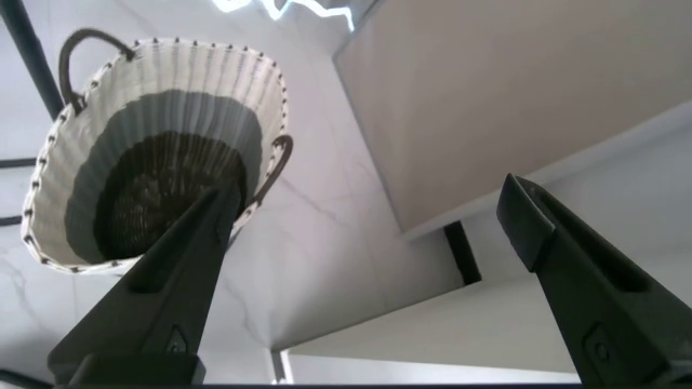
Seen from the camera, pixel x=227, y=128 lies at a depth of 87.2 centimeters.
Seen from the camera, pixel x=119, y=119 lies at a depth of 68.2 centimeters.
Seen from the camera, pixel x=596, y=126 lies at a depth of 78.6 centimeters.
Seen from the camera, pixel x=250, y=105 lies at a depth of 81.0 centimeters.
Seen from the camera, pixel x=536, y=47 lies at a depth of 85.3 centimeters.
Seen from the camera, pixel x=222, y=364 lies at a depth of 86.8 centimeters.
